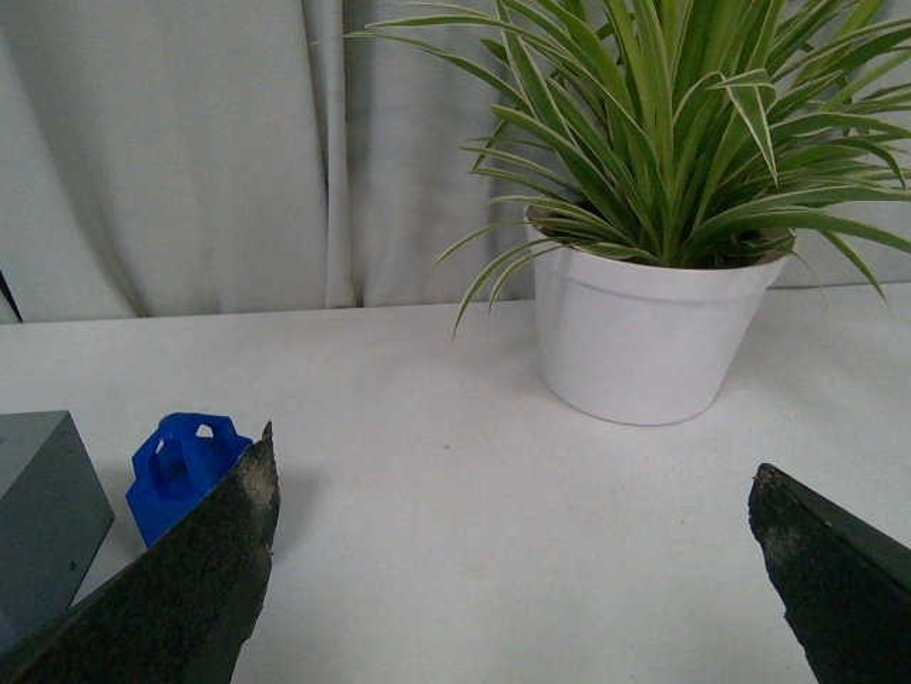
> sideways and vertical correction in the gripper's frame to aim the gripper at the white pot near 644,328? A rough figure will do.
Move the gripper 4 in to the right and 4 in down.
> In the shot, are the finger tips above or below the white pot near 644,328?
In the shot, the finger tips are below the white pot near 644,328.
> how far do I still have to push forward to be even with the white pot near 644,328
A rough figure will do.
Approximately 9 in.
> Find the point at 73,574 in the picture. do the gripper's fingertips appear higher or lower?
The gripper's fingertips are higher in the picture.
